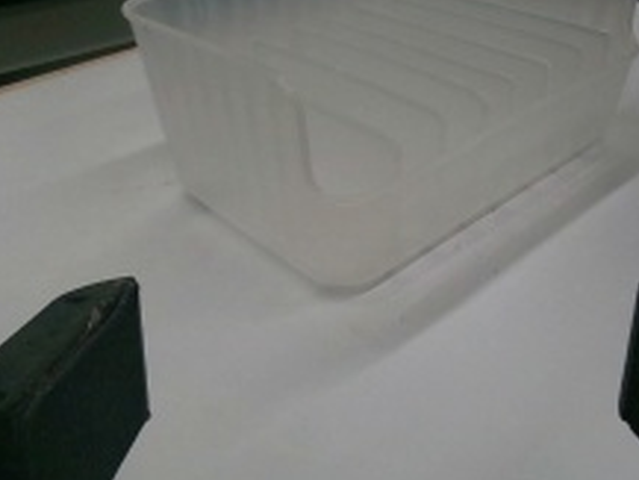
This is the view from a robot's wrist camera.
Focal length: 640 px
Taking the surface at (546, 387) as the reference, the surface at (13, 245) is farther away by 76 millimetres.
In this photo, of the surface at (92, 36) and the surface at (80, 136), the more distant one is the surface at (92, 36).
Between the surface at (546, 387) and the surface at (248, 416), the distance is 105 millimetres.
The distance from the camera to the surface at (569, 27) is 365 millimetres.
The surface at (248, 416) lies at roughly 216 millimetres from the camera.
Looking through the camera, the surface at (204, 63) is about 248 millimetres away.
